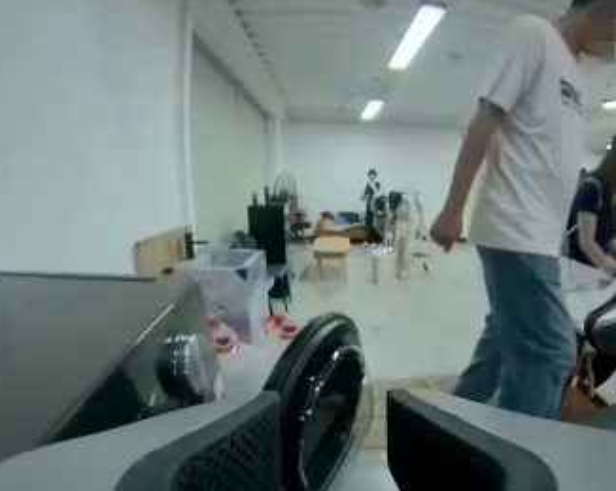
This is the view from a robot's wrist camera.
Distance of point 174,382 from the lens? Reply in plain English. 24.3 cm.
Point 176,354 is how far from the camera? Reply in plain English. 25.4 cm or so.
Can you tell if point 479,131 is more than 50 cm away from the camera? Yes.
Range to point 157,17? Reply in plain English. Looks like 133.7 cm.
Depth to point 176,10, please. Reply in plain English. About 151.9 cm.
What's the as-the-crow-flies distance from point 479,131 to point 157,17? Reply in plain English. Around 182.7 cm, point to point.
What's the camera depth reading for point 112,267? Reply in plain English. It's about 117.9 cm away.
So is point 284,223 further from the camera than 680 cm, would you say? No.
